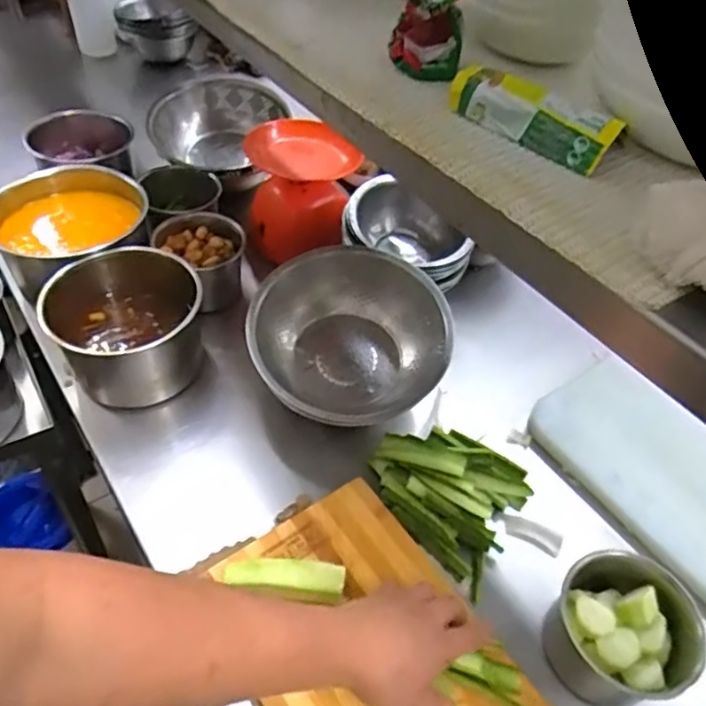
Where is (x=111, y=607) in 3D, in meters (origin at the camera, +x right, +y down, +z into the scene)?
(-0.127, 0.134, 0.319)

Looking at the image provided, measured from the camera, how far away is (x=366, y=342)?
0.783 meters

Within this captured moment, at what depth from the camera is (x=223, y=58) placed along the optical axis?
55.09 inches

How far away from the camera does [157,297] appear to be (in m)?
0.798

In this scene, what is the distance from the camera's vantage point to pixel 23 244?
0.786m

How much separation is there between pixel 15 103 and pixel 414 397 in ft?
3.683

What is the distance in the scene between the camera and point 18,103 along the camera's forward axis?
1267mm

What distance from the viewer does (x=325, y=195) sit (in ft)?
2.938

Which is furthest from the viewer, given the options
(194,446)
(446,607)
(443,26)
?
(194,446)

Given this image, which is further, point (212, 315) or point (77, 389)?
point (212, 315)

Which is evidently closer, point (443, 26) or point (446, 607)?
point (443, 26)

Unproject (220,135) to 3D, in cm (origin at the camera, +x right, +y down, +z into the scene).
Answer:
(-23.8, -39.1, 109.1)

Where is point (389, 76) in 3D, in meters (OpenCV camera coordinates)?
(0.028, -0.213, 0.468)

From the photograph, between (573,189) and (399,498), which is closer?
(573,189)

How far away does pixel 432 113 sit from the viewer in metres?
0.431

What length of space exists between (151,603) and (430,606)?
266 mm

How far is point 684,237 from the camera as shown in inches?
11.99

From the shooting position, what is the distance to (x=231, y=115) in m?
1.082

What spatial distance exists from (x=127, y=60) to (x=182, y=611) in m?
1.381

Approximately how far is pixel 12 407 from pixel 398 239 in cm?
58.9

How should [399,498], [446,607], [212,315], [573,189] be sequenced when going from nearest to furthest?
[573,189]
[446,607]
[399,498]
[212,315]

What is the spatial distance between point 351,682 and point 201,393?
45.3cm

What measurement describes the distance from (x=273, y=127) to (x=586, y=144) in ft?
1.996
